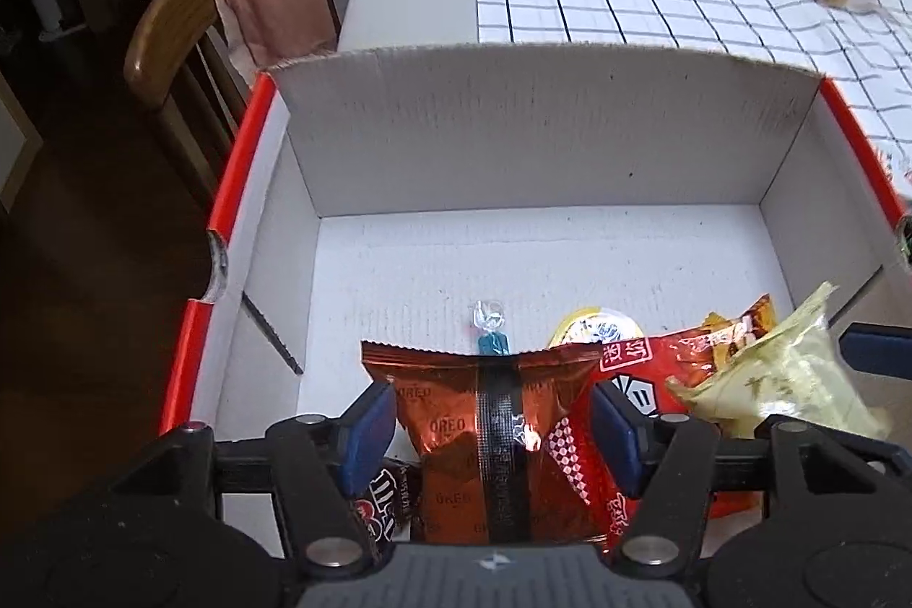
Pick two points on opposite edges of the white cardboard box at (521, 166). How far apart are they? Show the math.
Actual size ≈ 13.8 cm
Endpoints: (502, 45), (549, 335)
Apparent size = sqrt((549 - 502)^2 + (335 - 45)^2) = 294 px
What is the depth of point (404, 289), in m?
0.275
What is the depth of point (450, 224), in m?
0.296
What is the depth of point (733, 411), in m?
0.155
